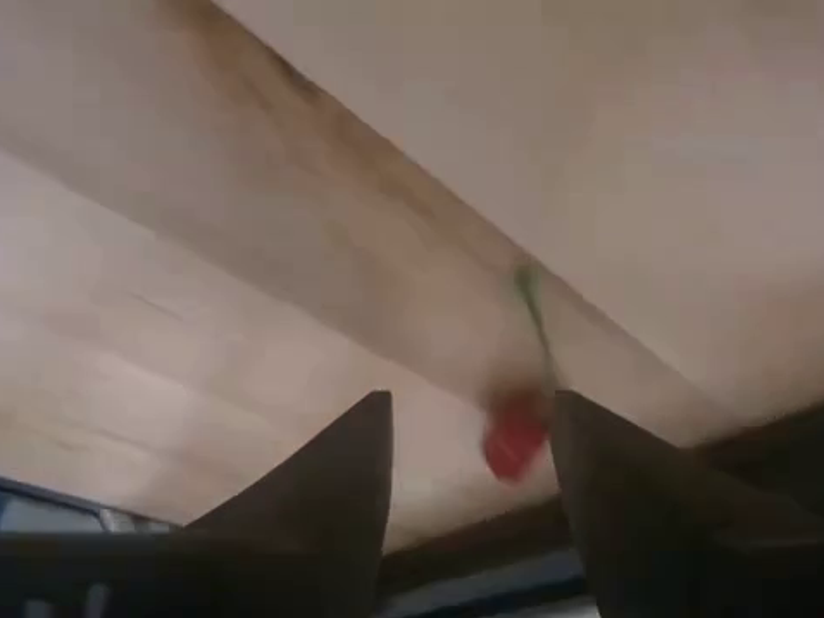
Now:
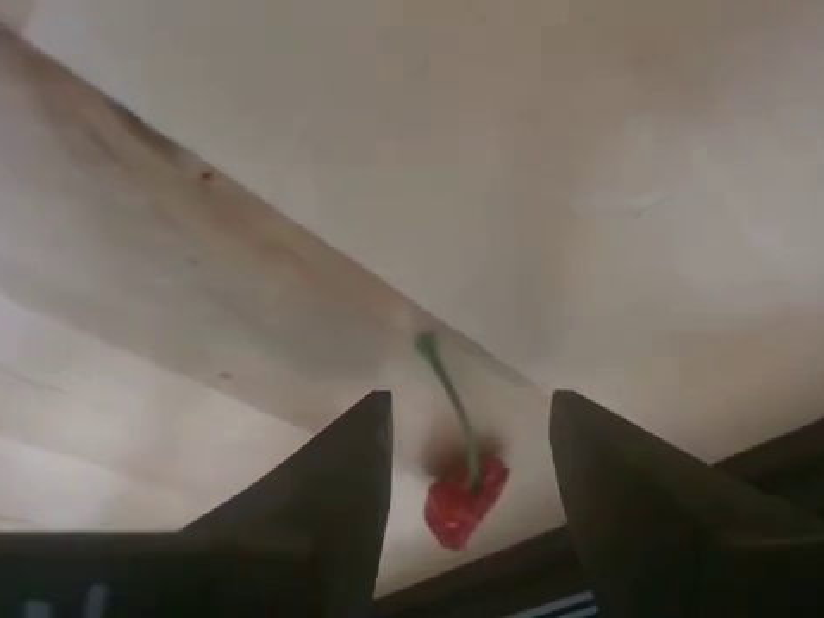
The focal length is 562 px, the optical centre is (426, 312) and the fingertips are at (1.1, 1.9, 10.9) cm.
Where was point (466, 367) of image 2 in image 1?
[556, 305]
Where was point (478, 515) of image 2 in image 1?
[537, 451]
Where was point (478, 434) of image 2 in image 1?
[554, 371]
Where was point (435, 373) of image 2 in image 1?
[523, 309]
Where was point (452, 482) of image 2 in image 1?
[518, 414]
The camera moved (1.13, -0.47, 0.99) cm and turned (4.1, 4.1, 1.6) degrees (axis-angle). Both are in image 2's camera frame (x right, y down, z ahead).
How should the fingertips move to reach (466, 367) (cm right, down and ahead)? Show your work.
Same point in image 1: (556, 305)
Lens distortion: small
Corrected for the turn = (556, 305) rotated by (-4.1, -4.1, -1.6) degrees = (515, 342)
Shift in x = 515 - 466 = 49 px
Pixels from centre = 515 - 426 = 89 px
Depth = (focal length * move right - pixels from centre * move ahead) / shift = (562 * 1.13 - 89 * 0.99) / 49 = (635.06 - 88.11) / 49 = 546.95 / 49 = 11.2 cm
Right of the camera = (x - centre x) * depth / focal length = (466 - 426) * 11.2 / 562 = 0.8 cm
Down from the camera = (y - centre y) * depth / focal length = (367 - 312) * 11.2 / 562 = 1.1 cm
Offset = (right, down, depth) - fingertips = (0.8, 1.1, 11.2) - (1.1, 1.9, 10.9) = (-0.3, -0.8, 0.3) cm
Between the fingers? maybe
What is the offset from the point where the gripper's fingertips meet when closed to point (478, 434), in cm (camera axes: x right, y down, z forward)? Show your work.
Same point in image 1: (554, 371)
Lens distortion: small
Corrected for the turn = (554, 371) rotated by (-4.1, -4.1, -1.6) degrees = (515, 408)
Shift in x = 515 - 478 = 37 px
Pixels from centre = 515 - 426 = 89 px
Depth = (focal length * move right - pixels from centre * move ahead) / shift = (562 * 1.13 - 89 * 0.99) / 37 = (635.06 - 88.11) / 37 = 546.95 / 37 = 14.8 cm
Right of the camera = (x - centre x) * depth / focal length = (478 - 426) * 14.8 / 562 = 1.4 cm
Down from the camera = (y - centre y) * depth / focal length = (434 - 312) * 14.8 / 562 = 3.2 cm
Offset = (right, down, depth) - fingertips = (1.4, 3.2, 14.8) - (1.1, 1.9, 10.9) = (0.3, 1.3, 3.9) cm
Between the fingers? no
